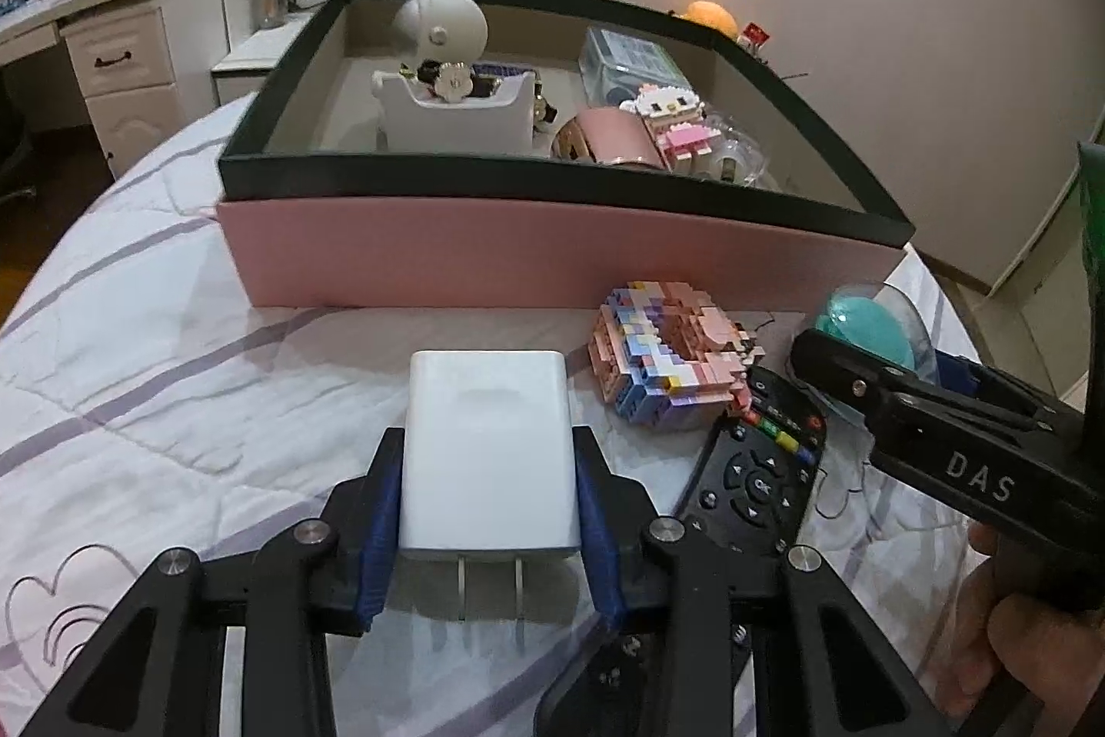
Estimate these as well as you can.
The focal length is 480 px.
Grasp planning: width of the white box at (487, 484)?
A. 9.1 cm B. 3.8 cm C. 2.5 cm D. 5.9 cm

B. 3.8 cm

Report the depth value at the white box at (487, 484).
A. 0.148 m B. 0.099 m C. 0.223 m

B. 0.099 m

